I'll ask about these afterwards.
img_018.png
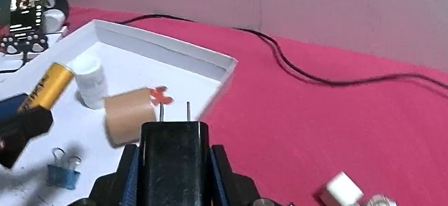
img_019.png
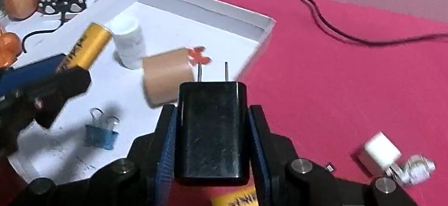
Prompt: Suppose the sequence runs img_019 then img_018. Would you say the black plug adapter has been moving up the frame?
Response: no

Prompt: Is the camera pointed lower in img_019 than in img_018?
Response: yes

